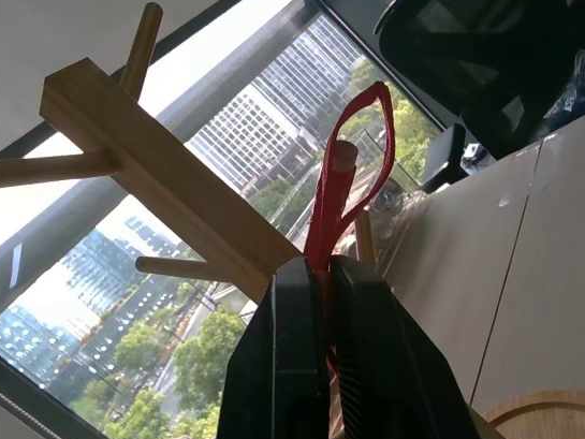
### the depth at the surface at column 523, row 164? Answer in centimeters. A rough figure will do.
51 cm

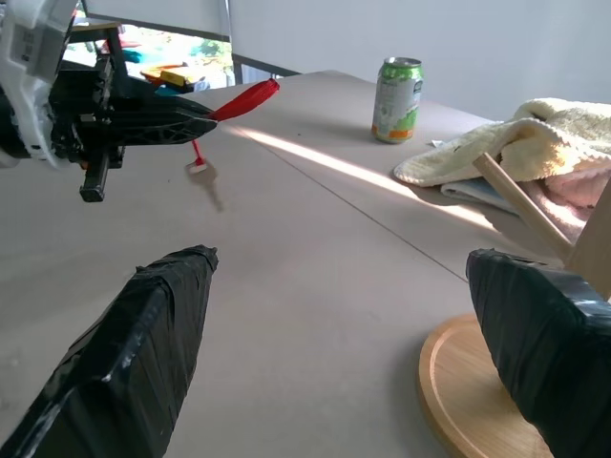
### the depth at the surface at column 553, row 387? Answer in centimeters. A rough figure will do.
7 cm

